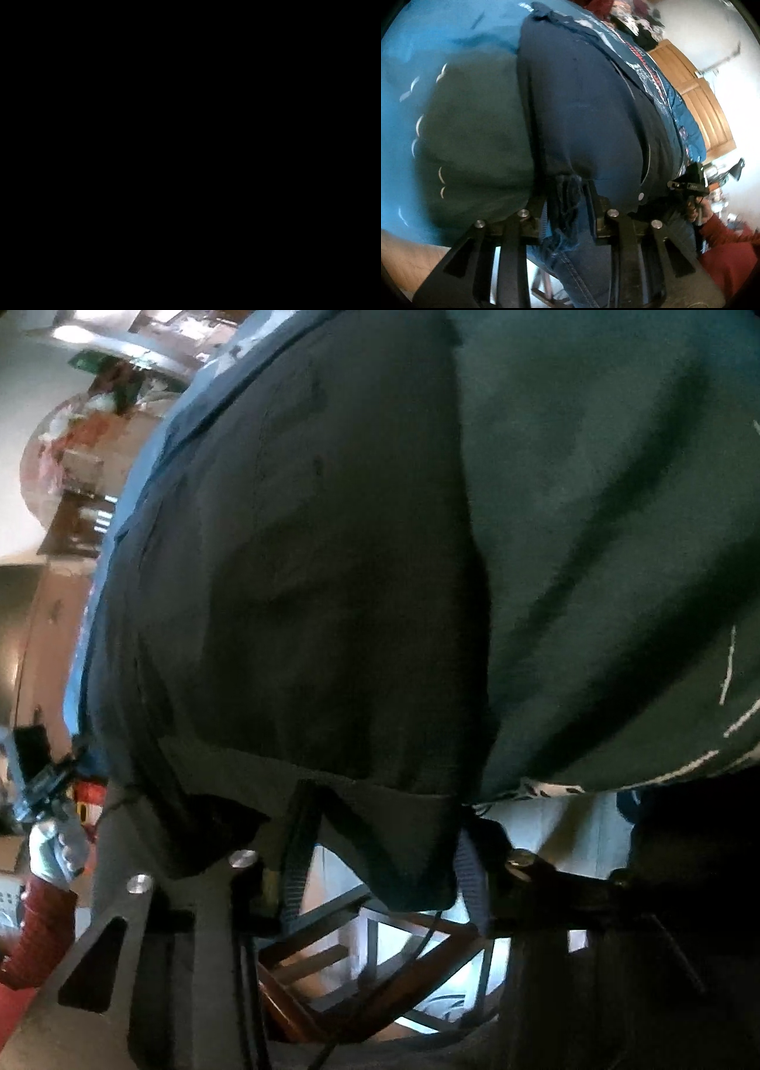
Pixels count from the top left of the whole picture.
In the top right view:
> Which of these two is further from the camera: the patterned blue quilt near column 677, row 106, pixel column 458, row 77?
The patterned blue quilt near column 677, row 106
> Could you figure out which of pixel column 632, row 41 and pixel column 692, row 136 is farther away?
Pixel column 632, row 41
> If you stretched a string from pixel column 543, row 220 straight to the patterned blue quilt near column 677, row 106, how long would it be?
Around 97.0 cm
